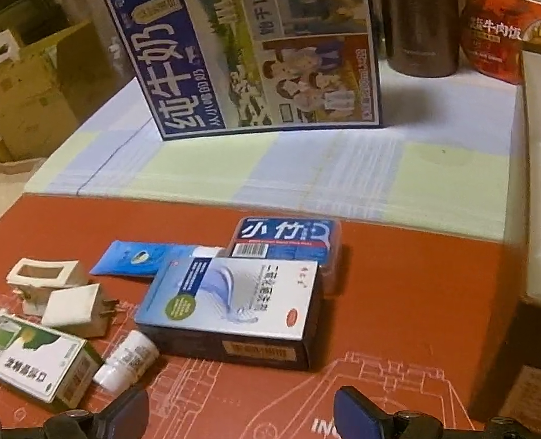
**Question:** What is the depth value of point (x=174, y=216) in centimeters? Just the number.
**Answer:** 41.9

**Question:** what is distance of point (x=288, y=257) to the camera
Measure in centimeters. Just the number.
**Answer:** 30.7

**Question:** I want to know how far point (x=289, y=357) is from the camera. Measure in centimeters. Just the number.
**Answer:** 25.8

**Question:** Tell me the distance from the camera to point (x=365, y=130). Measure in centimeters. Just the number.
**Answer:** 47.1

